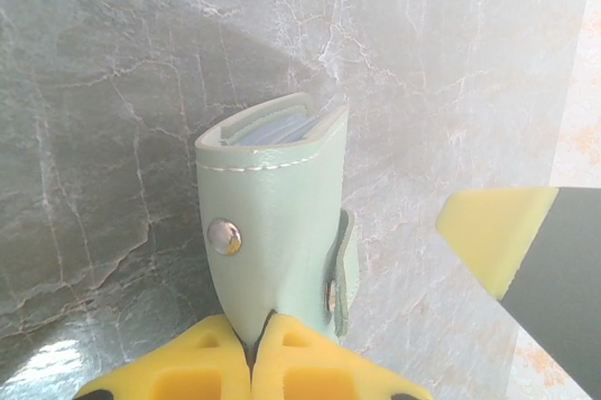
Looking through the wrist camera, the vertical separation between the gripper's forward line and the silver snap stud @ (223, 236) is 2.7 centimetres up.
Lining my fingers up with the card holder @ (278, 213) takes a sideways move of 0.5 centimetres to the right.
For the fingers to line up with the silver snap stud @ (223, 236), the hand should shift 0.5 centimetres to the left.
